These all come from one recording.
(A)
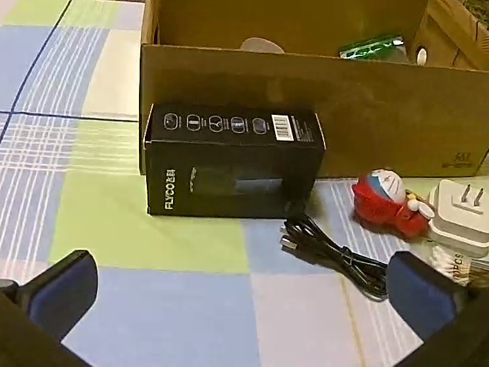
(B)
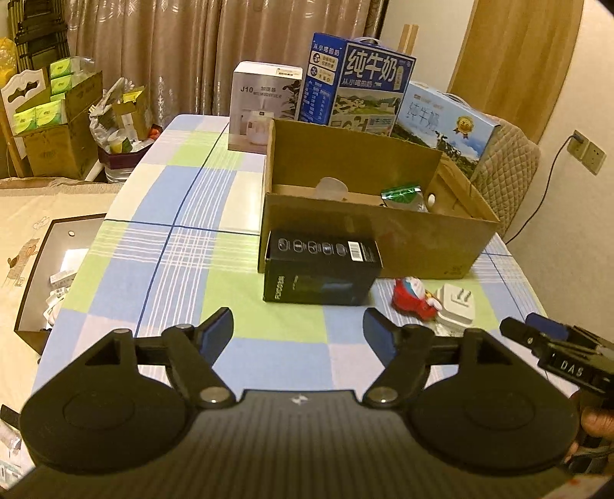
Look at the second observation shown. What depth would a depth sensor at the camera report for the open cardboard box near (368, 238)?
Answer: 13.2 inches
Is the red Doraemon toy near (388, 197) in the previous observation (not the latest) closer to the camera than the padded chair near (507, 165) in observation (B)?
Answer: Yes
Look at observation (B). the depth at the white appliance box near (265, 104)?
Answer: 20.3 inches
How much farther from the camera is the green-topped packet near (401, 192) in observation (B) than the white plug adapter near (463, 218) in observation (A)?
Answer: 5.8 inches
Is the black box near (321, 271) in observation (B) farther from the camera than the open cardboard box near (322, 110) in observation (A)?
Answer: No
